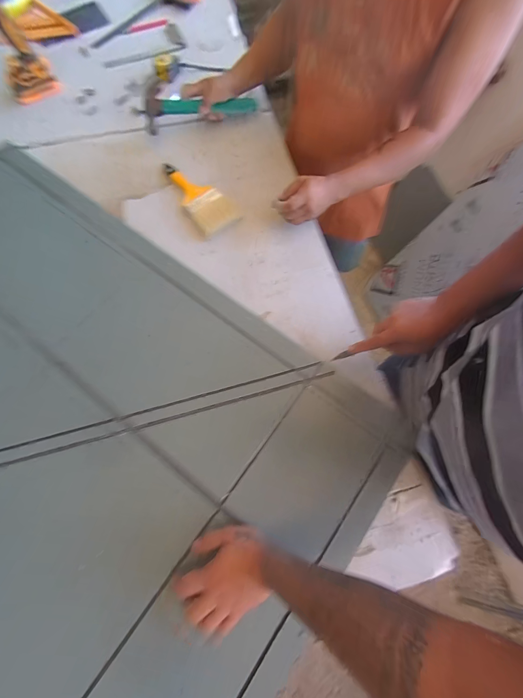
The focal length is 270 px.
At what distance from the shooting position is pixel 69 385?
0.509m

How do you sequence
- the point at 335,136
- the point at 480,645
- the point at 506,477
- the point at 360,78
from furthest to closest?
1. the point at 335,136
2. the point at 360,78
3. the point at 506,477
4. the point at 480,645

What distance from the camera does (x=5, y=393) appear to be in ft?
1.642

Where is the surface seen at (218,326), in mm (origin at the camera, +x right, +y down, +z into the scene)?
(-86, -45, 543)

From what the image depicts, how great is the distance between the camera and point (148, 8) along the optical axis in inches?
33.52

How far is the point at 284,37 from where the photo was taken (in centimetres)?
58.5

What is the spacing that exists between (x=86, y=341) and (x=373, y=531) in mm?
618

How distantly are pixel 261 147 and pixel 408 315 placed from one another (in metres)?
0.564

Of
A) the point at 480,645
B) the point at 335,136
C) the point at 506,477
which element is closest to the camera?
the point at 480,645

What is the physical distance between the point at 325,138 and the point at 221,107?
278mm

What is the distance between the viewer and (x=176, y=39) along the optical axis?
2.761 ft

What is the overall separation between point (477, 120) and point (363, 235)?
1.717 ft

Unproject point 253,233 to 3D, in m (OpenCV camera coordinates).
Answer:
(-0.019, -0.263, 0.619)

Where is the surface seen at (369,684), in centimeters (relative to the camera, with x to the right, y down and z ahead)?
(9.4, 29.0, 23.5)

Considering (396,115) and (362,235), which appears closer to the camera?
(396,115)

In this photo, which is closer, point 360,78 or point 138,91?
point 360,78

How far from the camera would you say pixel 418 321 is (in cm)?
43.9

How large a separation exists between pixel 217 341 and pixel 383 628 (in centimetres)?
43.6

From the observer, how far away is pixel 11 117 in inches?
28.18

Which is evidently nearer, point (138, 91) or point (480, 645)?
point (480, 645)

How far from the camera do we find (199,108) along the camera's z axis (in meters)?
0.699

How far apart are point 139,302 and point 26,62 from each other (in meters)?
0.738

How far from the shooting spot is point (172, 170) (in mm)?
664
